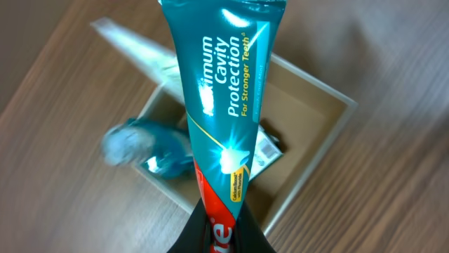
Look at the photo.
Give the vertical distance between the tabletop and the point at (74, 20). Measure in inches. Its height is 0.0 inches.
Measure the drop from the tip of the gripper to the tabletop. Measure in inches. I'd estimate 9.4 inches.
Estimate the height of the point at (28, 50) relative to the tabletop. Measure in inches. It's 0.9 inches up.
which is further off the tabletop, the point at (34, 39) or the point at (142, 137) The point at (142, 137) is higher.
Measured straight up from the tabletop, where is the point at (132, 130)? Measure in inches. Its height is 6.6 inches.
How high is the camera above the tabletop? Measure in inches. The camera is at 13.2 inches.
